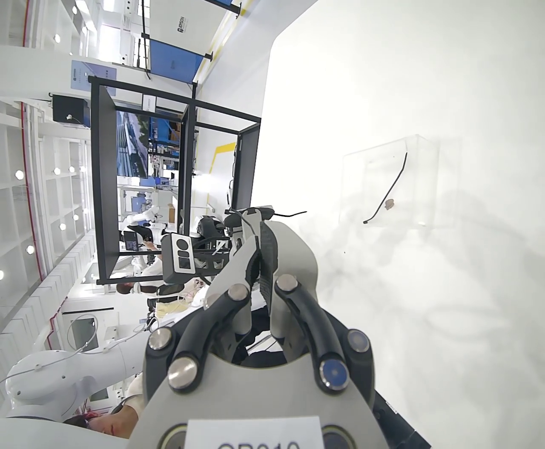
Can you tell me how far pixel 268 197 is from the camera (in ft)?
1.757

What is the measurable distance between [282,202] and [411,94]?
0.993 feet

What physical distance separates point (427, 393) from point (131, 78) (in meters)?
4.109

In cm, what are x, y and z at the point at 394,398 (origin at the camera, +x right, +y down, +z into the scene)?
(16.4, 23.1, 23.9)

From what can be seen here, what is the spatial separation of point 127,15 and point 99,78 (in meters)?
4.402

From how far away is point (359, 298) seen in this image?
0.962 feet

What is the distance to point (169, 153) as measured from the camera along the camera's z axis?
10.829ft

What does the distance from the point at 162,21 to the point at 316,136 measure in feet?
9.561

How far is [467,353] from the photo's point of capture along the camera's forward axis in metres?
0.179

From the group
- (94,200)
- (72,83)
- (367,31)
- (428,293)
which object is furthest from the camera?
(72,83)

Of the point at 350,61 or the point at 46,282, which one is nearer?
the point at 350,61

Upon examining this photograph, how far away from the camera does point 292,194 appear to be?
446mm

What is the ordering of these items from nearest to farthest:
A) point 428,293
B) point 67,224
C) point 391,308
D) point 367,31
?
point 428,293 < point 391,308 < point 367,31 < point 67,224

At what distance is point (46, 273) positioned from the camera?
2939mm

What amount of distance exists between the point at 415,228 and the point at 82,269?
488.4 centimetres

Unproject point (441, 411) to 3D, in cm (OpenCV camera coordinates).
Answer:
(19.0, 20.9, 19.1)

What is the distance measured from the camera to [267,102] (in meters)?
0.553

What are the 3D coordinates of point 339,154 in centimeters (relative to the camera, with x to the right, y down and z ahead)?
(12.2, -10.3, 33.5)

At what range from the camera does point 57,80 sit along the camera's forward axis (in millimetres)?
2449

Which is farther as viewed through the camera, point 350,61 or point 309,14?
point 309,14

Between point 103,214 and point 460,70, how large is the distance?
3.250 ft

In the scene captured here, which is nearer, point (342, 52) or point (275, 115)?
point (342, 52)

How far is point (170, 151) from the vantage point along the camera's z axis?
329.3 cm
